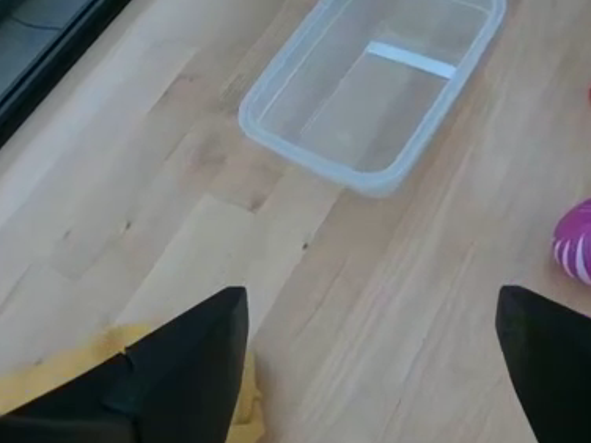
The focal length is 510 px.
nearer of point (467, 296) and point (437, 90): point (467, 296)
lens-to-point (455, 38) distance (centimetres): 38
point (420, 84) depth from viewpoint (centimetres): 37
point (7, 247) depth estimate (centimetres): 41
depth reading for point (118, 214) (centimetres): 39
